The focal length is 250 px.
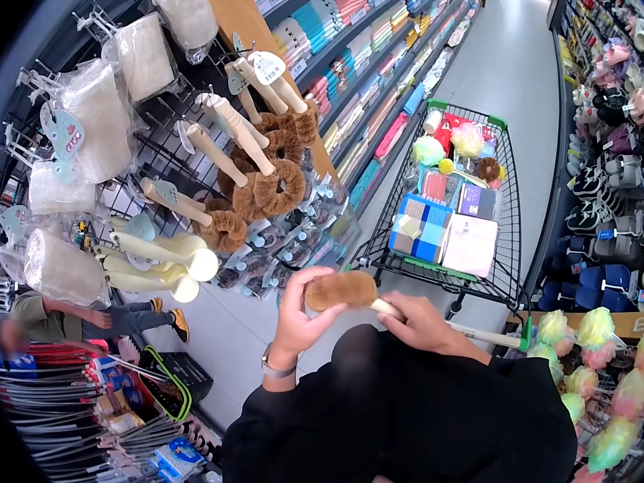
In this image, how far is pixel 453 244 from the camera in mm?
787

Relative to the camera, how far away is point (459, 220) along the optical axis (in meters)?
0.787

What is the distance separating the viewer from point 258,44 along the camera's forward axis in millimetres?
329

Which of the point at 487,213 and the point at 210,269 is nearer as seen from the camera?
the point at 210,269

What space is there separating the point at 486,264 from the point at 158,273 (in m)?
0.963

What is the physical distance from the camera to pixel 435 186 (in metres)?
0.829

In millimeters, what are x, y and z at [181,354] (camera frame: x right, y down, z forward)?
(-1344, 1056, 1880)

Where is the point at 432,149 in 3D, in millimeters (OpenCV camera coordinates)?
(399, -339, 798)

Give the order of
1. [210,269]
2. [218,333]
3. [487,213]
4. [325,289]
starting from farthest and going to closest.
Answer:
[218,333] > [487,213] > [210,269] > [325,289]

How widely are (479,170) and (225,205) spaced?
89.1 cm

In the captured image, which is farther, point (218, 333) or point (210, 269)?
point (218, 333)

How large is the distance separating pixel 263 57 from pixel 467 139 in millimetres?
786

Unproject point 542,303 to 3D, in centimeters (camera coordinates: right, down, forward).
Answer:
(129.9, 38.5, 99.9)

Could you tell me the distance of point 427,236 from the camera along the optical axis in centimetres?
76.2

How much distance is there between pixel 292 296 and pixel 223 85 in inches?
13.87

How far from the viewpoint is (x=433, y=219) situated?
76.0cm

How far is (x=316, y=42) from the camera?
0.555 meters

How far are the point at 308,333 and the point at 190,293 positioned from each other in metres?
0.255

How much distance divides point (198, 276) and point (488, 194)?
0.912 metres

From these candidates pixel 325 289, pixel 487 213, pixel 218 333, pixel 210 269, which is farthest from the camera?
pixel 218 333

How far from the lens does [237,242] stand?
17.34 inches

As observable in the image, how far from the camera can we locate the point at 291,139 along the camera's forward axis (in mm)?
424

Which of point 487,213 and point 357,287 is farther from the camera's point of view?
point 487,213
